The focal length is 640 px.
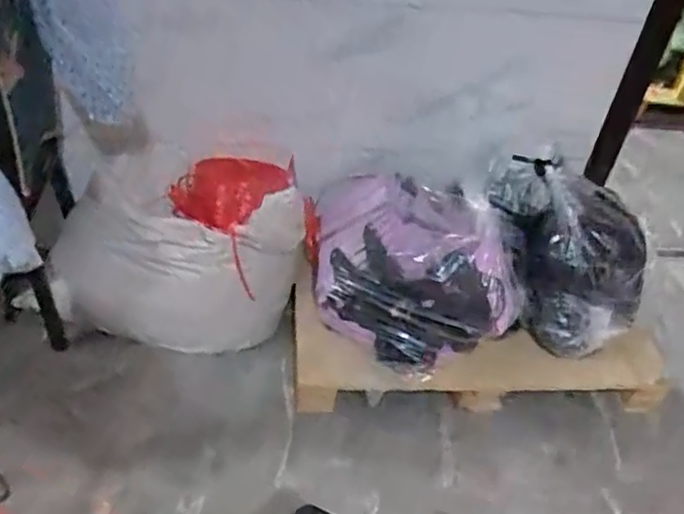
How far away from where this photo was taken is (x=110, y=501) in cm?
144.2

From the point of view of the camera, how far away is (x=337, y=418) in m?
1.54

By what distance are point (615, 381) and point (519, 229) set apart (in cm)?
42.9

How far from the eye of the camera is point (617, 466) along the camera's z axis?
157.8cm

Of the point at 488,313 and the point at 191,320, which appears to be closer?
the point at 488,313

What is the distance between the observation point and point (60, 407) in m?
1.52

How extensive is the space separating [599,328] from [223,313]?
3.017 feet

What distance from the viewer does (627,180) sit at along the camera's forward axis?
2.37 m

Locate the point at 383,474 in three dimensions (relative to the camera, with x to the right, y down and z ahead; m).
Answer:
(0.095, 0.502, 1.472)

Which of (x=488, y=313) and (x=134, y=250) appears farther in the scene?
(x=134, y=250)

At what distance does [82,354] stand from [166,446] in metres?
0.32

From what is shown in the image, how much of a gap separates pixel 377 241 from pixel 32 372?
88.6cm

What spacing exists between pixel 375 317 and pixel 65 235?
830mm

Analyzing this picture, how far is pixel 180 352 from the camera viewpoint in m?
1.62

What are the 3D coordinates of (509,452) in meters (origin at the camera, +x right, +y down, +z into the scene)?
(0.398, 0.465, 1.517)

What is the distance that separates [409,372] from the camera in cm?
153.4

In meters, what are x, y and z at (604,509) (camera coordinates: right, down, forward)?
(0.617, 0.594, 1.499)

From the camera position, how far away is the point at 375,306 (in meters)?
1.51

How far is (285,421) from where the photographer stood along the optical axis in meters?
1.56

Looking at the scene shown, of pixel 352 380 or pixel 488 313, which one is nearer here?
pixel 488 313

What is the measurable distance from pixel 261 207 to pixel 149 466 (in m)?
0.67
